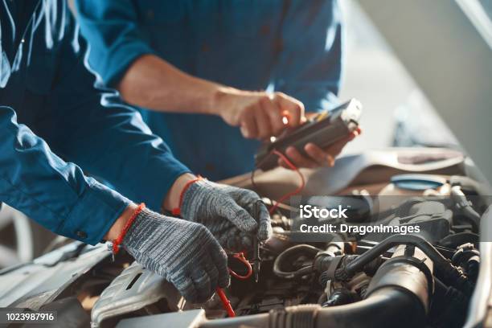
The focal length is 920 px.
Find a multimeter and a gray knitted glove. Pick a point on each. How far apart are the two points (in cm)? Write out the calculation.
Multimeter: pixel (313, 133), depth ≈ 175.4 cm
Gray knitted glove: pixel (178, 253), depth ≈ 140.9 cm
Gap in the image plane ≈ 30.3 cm
Depth gap = 175.4 − 140.9 = 34.5 cm
Straight-line distance = √(gap in the image plane² + depth gap²) = √(30.3² + 34.5²) = 45.9 cm
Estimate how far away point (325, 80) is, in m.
2.27
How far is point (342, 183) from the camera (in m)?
1.88
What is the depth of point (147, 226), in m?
1.45
